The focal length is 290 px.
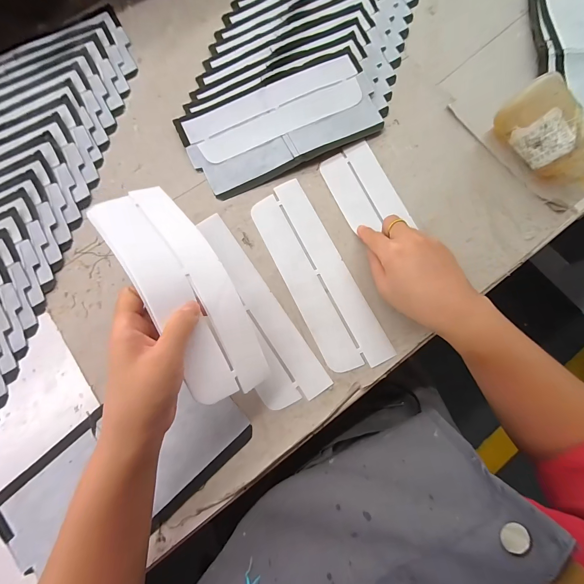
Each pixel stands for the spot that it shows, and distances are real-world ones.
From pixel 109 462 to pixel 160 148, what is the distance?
1.115ft

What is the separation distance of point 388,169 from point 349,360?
23.4 centimetres

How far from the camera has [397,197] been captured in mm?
348

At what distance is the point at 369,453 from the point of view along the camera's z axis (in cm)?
23.8

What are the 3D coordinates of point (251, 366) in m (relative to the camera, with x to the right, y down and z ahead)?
(-0.036, 0.065, 0.257)

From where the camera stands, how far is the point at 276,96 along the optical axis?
0.366 metres

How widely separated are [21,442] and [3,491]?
45mm

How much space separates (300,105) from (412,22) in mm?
211

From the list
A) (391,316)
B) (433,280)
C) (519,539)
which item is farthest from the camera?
(391,316)

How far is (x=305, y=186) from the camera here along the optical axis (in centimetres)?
35.1

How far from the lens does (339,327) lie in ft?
1.020

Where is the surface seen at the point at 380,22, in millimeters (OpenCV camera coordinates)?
(119, -364, 396)

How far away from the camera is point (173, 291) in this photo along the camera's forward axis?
234 mm

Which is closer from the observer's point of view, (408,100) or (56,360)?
(56,360)

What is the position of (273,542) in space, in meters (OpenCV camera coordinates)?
(-0.013, 0.174, 0.204)

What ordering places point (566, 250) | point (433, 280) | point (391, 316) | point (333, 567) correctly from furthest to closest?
point (566, 250) > point (391, 316) > point (433, 280) > point (333, 567)

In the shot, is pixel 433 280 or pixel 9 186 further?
pixel 9 186

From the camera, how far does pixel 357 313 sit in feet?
1.032

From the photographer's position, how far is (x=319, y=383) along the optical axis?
11.70 inches

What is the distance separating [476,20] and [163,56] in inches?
16.88

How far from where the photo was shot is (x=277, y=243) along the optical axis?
1.099 ft

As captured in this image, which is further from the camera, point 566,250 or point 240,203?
point 566,250

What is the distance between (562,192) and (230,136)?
401mm
